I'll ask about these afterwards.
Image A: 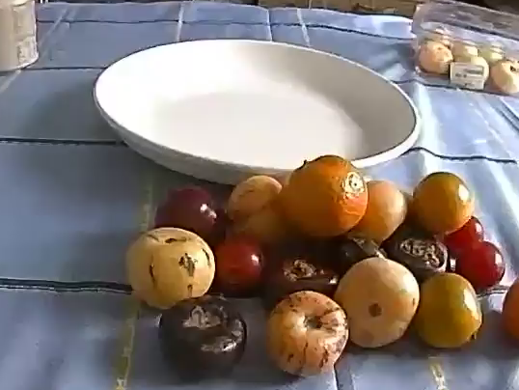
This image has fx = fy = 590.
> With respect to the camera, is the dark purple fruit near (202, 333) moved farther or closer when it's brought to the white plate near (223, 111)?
Farther.
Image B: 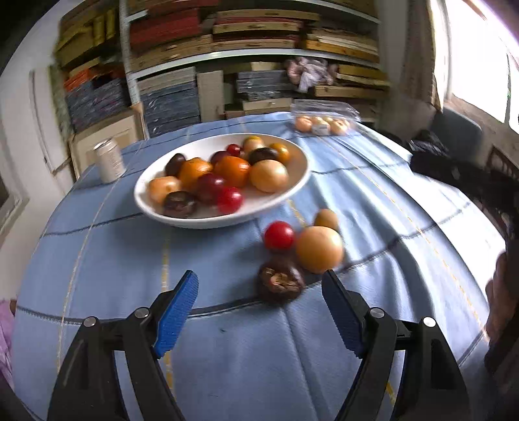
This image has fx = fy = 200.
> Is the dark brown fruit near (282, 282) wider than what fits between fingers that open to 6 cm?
Nope.
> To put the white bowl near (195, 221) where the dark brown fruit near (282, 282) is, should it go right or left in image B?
Right.
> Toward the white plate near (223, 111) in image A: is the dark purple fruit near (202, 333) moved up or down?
Up.
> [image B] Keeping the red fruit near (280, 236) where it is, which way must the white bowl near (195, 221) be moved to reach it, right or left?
Right.
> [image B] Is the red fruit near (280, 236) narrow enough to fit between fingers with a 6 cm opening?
Yep.
